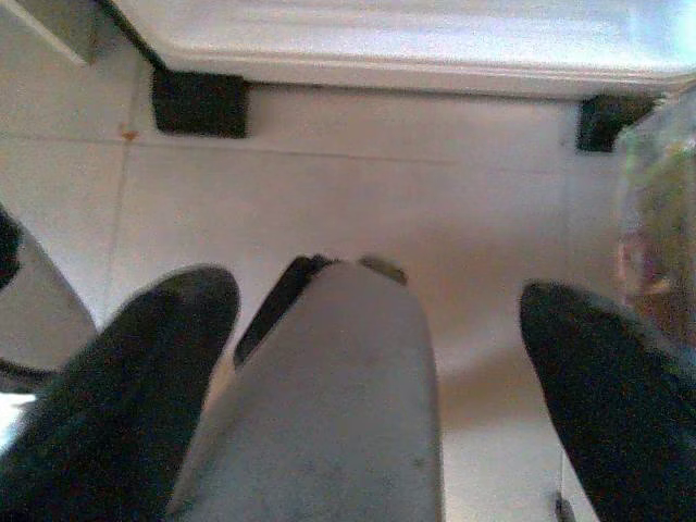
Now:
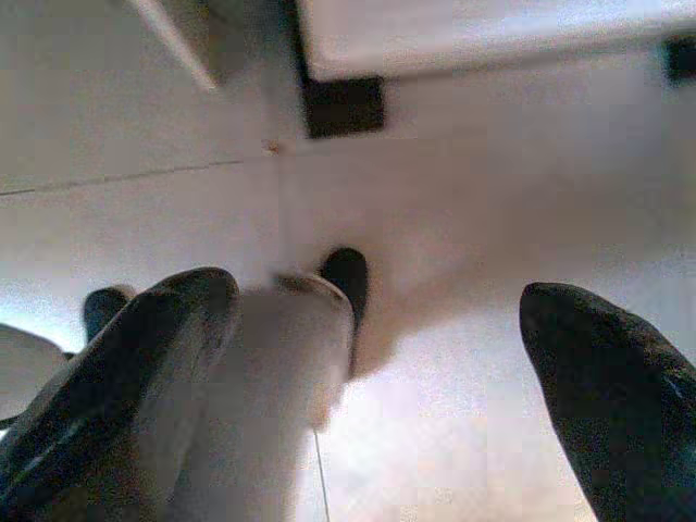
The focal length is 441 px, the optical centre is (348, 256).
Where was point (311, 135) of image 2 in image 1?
[162, 127]
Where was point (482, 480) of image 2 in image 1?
out of view
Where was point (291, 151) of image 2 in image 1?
[141, 141]
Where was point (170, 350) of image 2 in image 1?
on the gripper
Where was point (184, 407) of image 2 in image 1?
on the gripper
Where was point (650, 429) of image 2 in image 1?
on the gripper
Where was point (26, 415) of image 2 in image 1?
on the gripper
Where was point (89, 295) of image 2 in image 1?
out of view
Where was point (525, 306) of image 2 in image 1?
on the gripper
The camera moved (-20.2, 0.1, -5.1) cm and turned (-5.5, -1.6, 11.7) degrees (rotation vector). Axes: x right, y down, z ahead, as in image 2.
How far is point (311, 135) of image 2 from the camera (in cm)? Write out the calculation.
In image 1: (162, 127)
Lens distortion: small
Without the rotation = (162, 127) rotated by (5.5, 1.6, -11.7) degrees = (144, 122)
Shift in x = 144 - 311 = -167 px
Pixels from centre = 144 - 348 = -204 px
Depth = (focal length × move right - pixels from centre × move ahead) / shift = (441 × (-20.2) - (-204) × (-5.1)) / (-167) = (-8908.2 - 1040.4) / (-167) = -9948.6 / (-167) = 59.6 cm
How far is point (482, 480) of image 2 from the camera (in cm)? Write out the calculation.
In image 1: out of view, so can't triangulate
Estimated depth ≈ 63.3 cm
